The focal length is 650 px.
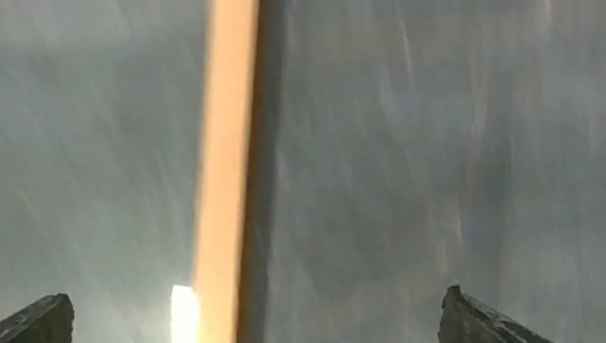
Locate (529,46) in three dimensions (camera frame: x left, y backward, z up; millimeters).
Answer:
(-81, -242, 44)

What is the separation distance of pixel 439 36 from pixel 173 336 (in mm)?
151

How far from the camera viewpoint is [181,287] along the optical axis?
0.247 metres

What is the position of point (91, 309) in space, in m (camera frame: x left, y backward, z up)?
(0.086, -0.252, -0.056)

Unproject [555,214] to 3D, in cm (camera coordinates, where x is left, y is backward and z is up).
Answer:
(-9.0, -23.6, -1.6)

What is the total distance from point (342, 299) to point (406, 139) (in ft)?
0.210

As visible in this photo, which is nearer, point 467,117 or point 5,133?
point 467,117

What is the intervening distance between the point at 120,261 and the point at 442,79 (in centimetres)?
14.2

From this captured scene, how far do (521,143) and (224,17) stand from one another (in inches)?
4.75

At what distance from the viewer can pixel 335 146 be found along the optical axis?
0.807 feet

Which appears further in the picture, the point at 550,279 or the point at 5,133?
the point at 5,133

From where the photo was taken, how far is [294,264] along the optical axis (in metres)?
0.244

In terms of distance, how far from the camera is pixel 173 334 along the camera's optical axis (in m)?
0.245

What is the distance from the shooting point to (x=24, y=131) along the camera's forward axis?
0.856 ft

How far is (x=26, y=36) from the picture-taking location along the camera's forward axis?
26.4 cm

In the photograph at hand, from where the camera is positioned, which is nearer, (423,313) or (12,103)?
(423,313)

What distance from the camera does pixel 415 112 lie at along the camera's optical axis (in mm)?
244

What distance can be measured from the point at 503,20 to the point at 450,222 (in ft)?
0.248

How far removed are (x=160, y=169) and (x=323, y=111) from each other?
0.221ft

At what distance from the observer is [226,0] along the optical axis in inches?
10.03

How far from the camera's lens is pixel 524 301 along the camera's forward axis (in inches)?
9.21
